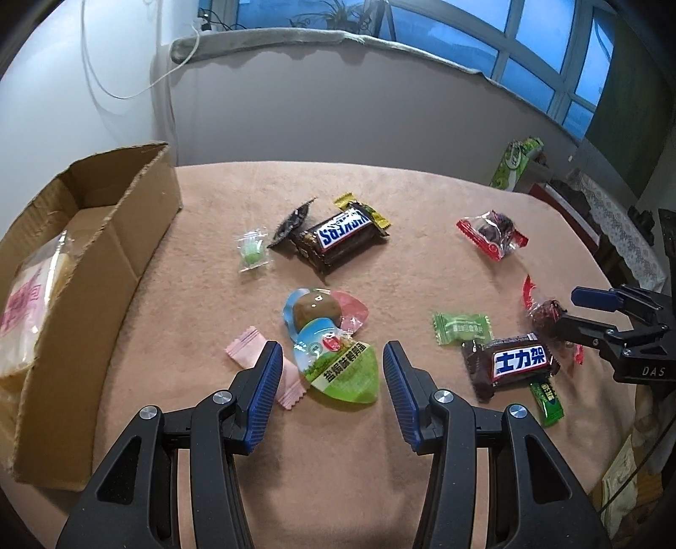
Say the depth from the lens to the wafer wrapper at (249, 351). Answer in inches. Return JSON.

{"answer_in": 5.3}

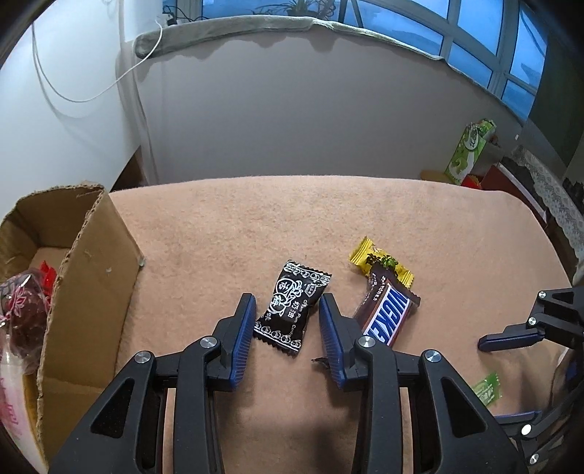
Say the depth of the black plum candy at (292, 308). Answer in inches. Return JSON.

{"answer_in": 4.6}

